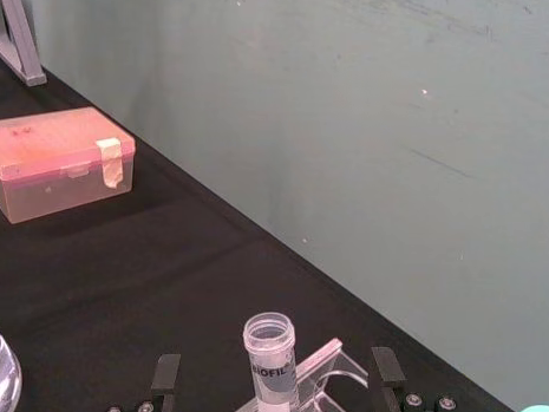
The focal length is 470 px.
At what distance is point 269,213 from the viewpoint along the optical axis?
0.940 meters

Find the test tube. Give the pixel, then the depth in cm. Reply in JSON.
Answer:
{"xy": [272, 367], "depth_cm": 16.4}

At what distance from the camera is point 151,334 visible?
304 millimetres

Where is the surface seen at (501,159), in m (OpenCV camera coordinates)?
(0.289, -0.059, 0.602)

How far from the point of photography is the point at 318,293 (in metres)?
0.361

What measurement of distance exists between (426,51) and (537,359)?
0.446 meters

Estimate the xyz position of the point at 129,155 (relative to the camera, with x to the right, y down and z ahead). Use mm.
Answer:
(-129, -45, 407)

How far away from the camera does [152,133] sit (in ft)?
3.769

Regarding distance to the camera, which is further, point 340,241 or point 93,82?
point 93,82

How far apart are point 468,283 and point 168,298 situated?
504 mm

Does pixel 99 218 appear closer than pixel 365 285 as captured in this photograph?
Yes

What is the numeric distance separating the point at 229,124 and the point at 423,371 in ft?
2.318

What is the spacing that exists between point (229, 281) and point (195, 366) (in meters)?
0.080

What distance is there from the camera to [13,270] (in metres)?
0.328

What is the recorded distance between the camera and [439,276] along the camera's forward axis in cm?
71.4

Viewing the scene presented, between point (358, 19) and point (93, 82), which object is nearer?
point (358, 19)

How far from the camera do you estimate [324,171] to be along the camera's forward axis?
0.808 m

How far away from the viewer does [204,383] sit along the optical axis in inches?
11.07
